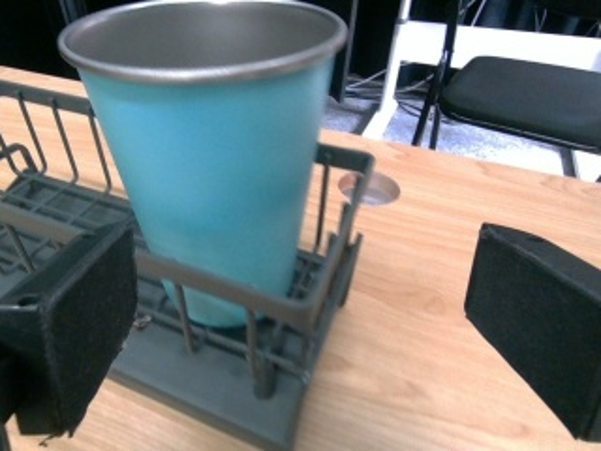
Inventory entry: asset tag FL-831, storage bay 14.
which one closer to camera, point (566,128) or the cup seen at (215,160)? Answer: cup seen at (215,160)
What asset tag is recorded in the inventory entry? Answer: The recorded asset tag is FL-831.
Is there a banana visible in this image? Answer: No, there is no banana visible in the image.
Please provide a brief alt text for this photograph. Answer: A teal cup with a metallic rim stands in a dark gray rack on a wooden table.
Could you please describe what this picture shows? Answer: The picture shows a teal cup placed in a dark gray rack on a light wooden surface, with black gripper fingers at either side and a black chair in the background.
